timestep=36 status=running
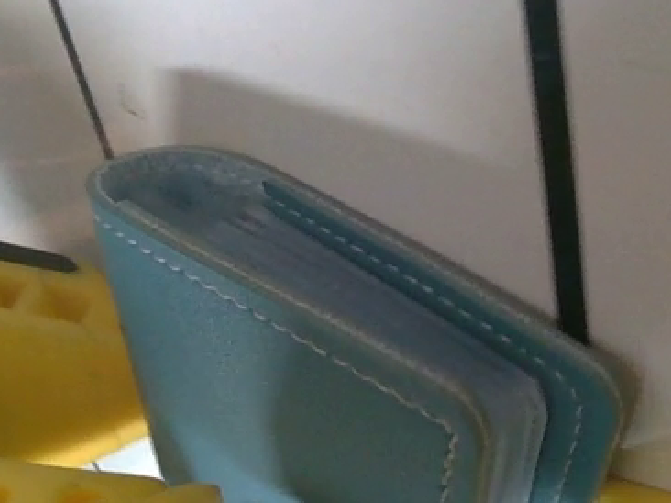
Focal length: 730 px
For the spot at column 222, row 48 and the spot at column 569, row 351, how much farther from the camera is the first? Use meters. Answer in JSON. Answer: {"result_m": 0.026}
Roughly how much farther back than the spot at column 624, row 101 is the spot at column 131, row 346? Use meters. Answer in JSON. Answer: {"result_m": 0.051}
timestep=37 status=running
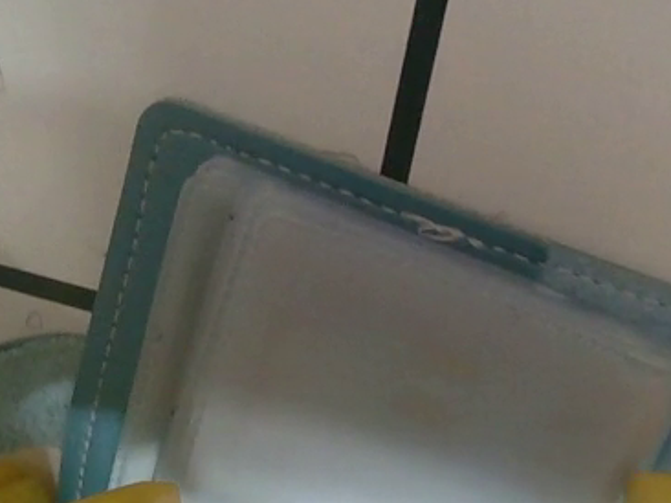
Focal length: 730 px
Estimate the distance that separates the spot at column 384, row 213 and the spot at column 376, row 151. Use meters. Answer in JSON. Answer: {"result_m": 0.009}
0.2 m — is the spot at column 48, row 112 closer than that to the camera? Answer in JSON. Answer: {"result": true}
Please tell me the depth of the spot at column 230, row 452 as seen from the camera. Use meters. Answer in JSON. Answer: {"result_m": 0.107}
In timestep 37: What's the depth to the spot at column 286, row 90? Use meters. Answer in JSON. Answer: {"result_m": 0.098}
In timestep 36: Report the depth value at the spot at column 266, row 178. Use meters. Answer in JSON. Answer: {"result_m": 0.105}
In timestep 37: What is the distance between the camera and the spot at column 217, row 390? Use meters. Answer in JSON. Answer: {"result_m": 0.106}
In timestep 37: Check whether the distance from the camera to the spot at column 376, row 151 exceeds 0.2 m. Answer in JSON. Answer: {"result": false}
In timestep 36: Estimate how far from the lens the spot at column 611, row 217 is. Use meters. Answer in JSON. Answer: {"result_m": 0.069}
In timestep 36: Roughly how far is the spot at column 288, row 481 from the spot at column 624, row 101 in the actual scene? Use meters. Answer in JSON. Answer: {"result_m": 0.066}
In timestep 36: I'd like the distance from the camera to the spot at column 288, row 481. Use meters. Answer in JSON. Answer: {"result_m": 0.099}
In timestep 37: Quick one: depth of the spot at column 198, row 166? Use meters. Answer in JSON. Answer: {"result_m": 0.102}
